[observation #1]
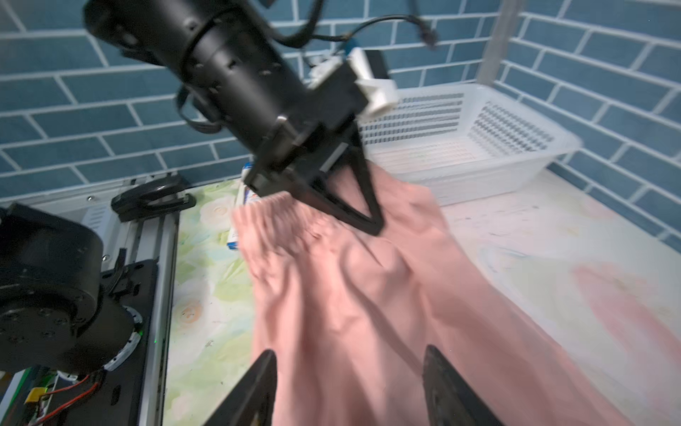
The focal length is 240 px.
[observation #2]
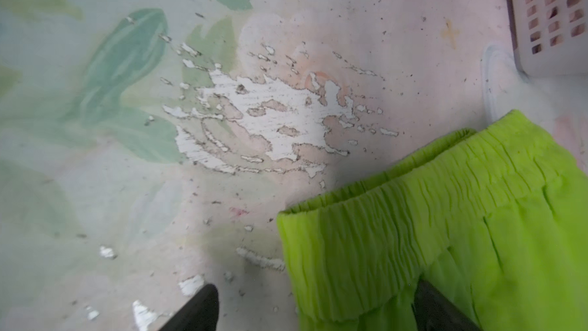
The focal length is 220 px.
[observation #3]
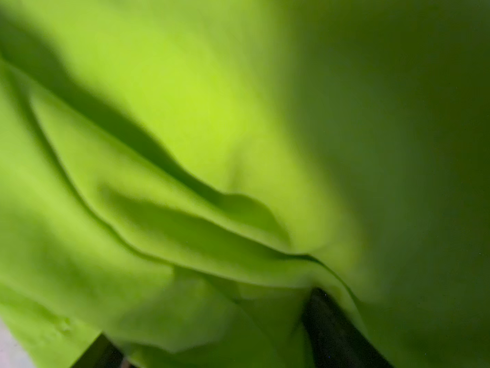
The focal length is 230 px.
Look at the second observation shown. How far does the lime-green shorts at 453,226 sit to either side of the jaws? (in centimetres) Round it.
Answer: right 9 cm
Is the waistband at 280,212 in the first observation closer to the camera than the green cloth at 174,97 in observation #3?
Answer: no
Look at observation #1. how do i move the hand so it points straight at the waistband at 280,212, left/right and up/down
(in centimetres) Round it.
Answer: left 4 cm; up 2 cm
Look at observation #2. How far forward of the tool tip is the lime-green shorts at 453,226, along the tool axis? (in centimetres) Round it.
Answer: ~5 cm
